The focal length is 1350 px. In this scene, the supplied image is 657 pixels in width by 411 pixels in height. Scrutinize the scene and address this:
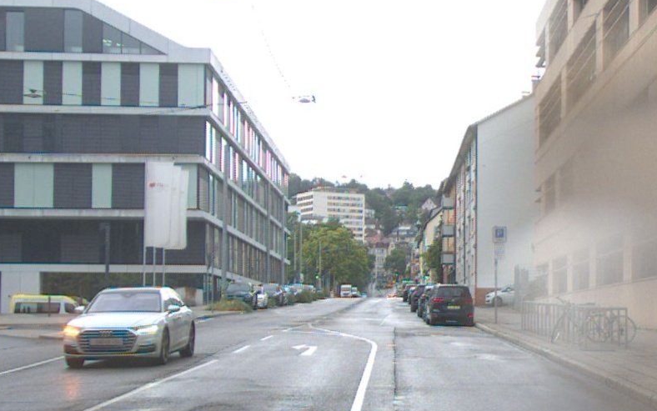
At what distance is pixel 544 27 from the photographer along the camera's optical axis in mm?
72070

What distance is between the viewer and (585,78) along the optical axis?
61643 millimetres

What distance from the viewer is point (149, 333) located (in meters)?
27.2

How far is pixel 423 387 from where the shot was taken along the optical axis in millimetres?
19567

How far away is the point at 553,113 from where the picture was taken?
71.5 m

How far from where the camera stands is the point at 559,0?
2659 inches

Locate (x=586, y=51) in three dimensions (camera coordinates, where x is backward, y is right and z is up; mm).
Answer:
(-58076, 11166, 6428)

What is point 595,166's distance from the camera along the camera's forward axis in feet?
193

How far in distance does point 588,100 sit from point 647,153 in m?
14.3

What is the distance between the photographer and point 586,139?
57.2m

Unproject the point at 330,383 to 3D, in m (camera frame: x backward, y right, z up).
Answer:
(-20.32, 0.03, -2.55)

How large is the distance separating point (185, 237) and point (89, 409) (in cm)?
6502

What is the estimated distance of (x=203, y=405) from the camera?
57.5 feet

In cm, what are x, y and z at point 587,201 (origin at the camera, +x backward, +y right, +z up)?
(-5662, 1098, 21)
